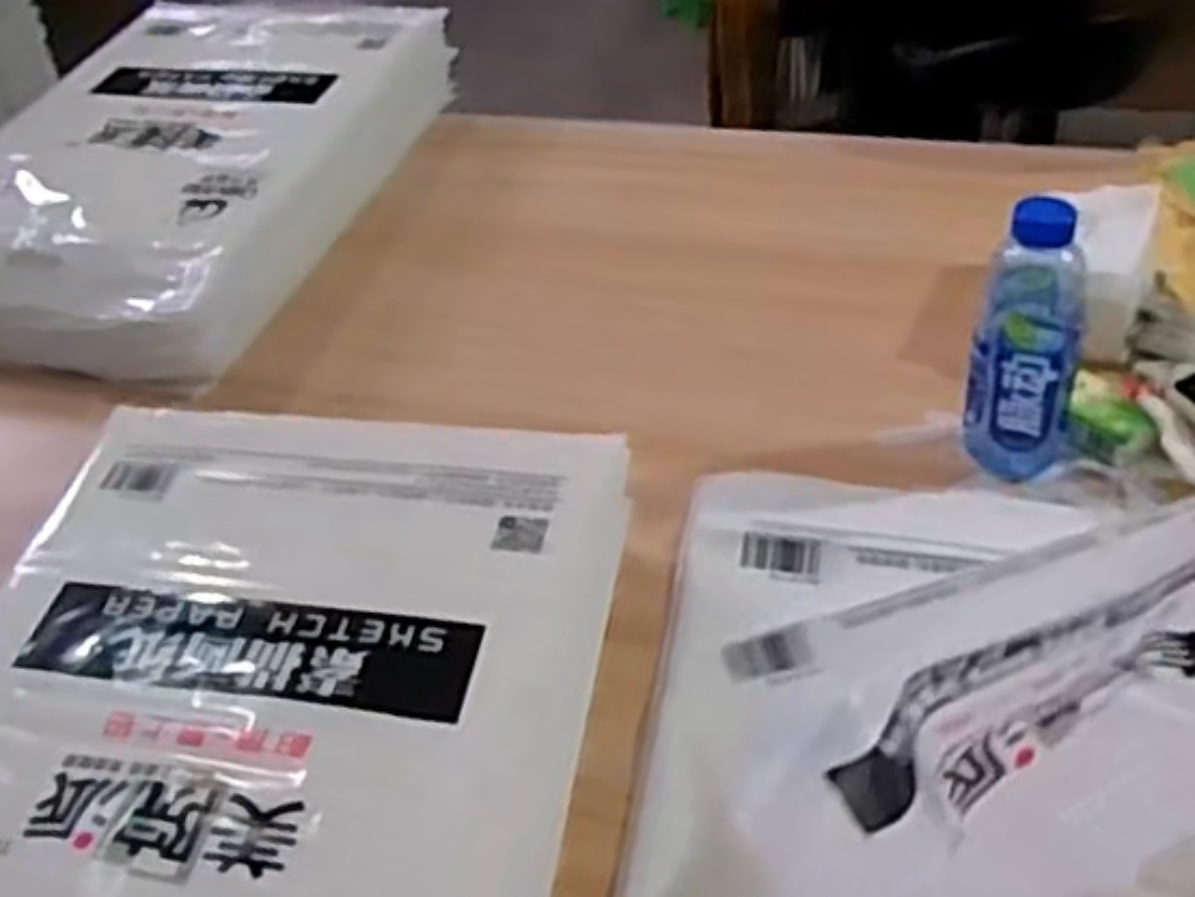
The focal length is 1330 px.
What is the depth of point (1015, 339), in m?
0.88
